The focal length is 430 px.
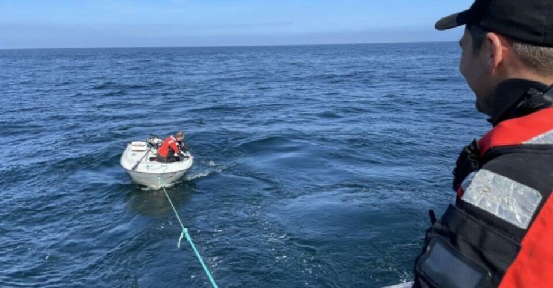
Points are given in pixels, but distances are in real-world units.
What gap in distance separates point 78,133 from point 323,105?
1756 cm

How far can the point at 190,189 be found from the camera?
50.3ft

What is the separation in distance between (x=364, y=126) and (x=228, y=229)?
50.8 ft

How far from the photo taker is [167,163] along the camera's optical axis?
15.0 metres

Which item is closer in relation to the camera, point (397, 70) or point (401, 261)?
point (401, 261)

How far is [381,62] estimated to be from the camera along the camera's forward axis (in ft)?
258

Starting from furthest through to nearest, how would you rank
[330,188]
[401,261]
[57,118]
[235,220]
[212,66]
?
1. [212,66]
2. [57,118]
3. [330,188]
4. [235,220]
5. [401,261]

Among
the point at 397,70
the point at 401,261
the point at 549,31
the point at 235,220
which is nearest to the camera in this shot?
the point at 549,31

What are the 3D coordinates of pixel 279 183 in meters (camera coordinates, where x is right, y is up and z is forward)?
(0.09, -1.44, 15.76)

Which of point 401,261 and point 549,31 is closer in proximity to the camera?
point 549,31

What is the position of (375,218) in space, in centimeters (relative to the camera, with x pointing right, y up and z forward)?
(285, -212, 1236)

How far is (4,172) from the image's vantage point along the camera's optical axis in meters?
17.9

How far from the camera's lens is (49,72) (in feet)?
214

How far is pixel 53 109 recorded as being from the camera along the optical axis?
32.8m

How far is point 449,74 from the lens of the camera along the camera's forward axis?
5234cm

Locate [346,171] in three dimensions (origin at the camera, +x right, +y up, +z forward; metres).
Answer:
(2.75, -1.10, 16.94)

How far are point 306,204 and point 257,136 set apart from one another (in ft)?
33.4

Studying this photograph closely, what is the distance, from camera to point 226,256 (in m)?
10.5

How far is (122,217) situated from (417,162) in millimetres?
11809

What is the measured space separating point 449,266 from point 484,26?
861 mm

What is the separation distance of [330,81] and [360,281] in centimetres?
4169

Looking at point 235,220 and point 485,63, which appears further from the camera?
point 235,220

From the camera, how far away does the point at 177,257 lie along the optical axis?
34.5ft
